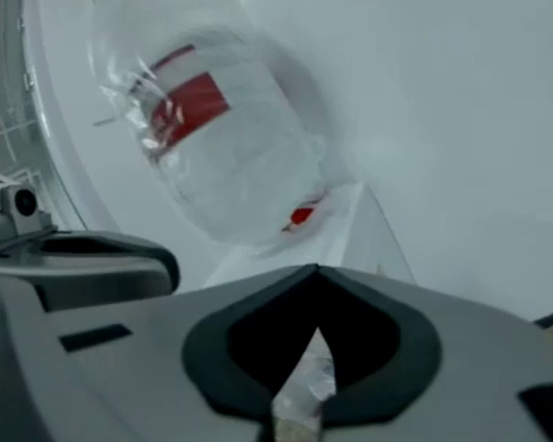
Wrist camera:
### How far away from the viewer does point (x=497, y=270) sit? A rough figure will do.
Point (x=497, y=270) sits about 0.35 meters away.

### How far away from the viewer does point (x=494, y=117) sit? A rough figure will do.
Point (x=494, y=117) sits about 0.20 meters away.

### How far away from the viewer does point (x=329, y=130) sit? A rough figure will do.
Point (x=329, y=130) sits about 0.36 meters away.

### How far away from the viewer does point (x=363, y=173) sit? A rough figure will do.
Point (x=363, y=173) sits about 0.38 meters away.

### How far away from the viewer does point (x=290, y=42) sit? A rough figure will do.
Point (x=290, y=42) sits about 0.30 meters away.

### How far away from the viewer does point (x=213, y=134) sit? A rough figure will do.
Point (x=213, y=134) sits about 0.24 meters away.

